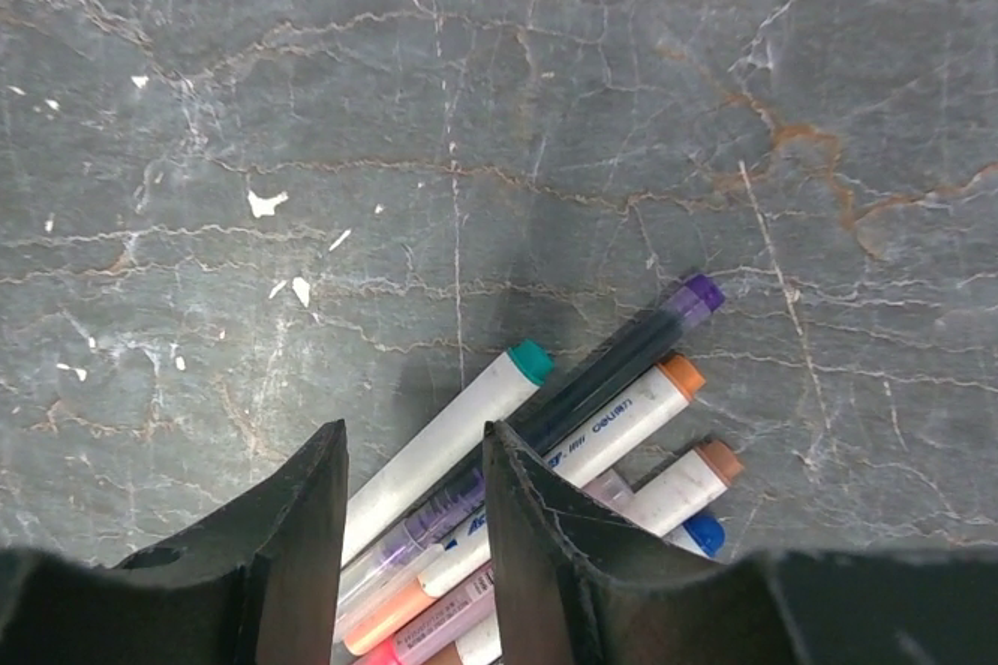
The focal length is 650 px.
How far away does the purple cap at column 702, row 285 sit from the point where this was shot (meters)? Answer in a sentence. -> It's 0.161 meters away.
How far apart sideways are the gripper tips and the purple cap at column 702, row 285, and in what direction (meters)? Tell me briefly. -> Should be 0.071 meters right.
